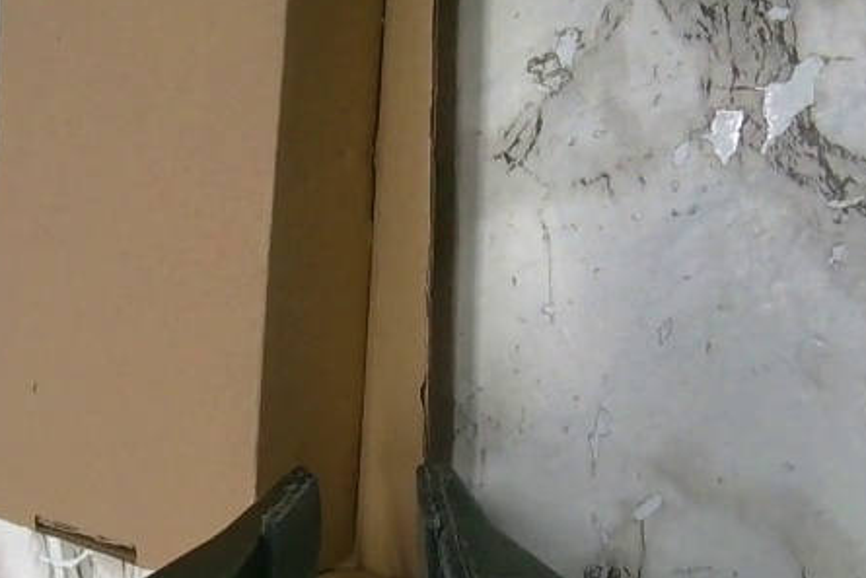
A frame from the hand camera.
If the narrower ready-made brown box at pixel 209,267 were slid straight up to the top edge of the photo, would it still be in the left half?
=> Yes.
Suppose I mirror this picture across its vertical axis. Would the narrower ready-made brown box at pixel 209,267 then appear on the right or left?
=> Right.
